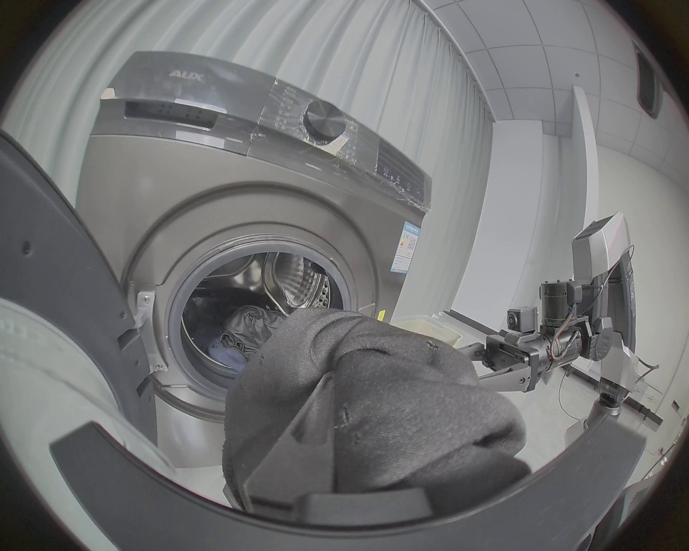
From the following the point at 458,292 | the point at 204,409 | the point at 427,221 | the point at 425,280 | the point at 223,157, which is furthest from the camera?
the point at 458,292

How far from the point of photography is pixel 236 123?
158mm

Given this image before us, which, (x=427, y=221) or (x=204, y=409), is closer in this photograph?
(x=204, y=409)

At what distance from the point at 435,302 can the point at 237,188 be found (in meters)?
2.096

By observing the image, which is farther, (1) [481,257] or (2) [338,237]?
(1) [481,257]

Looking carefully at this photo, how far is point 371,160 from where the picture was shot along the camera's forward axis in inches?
10.78

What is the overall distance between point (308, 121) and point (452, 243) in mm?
1902

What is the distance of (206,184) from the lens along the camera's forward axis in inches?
6.70

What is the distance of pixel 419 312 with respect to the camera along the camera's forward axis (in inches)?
68.80

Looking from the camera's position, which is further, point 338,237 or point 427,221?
point 427,221

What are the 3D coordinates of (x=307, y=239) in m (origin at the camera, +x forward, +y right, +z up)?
(0.279, -0.057, 0.054)

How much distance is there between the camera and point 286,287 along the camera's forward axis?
0.606 metres

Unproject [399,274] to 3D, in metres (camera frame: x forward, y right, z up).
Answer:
(0.417, 0.124, 0.000)

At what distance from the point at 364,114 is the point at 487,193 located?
218.8 cm

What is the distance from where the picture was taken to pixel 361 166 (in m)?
0.263

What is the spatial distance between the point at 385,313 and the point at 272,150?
1.281ft

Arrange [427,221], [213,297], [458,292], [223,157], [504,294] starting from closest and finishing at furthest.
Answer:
[223,157] → [213,297] → [427,221] → [504,294] → [458,292]

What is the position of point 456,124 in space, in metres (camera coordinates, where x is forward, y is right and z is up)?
(1.228, 0.998, 1.341)

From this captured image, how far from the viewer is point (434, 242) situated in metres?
1.483

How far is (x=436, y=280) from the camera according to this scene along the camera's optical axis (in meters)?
1.740

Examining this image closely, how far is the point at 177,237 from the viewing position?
176 millimetres

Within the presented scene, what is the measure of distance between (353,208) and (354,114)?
809 mm

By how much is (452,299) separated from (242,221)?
2.592 metres
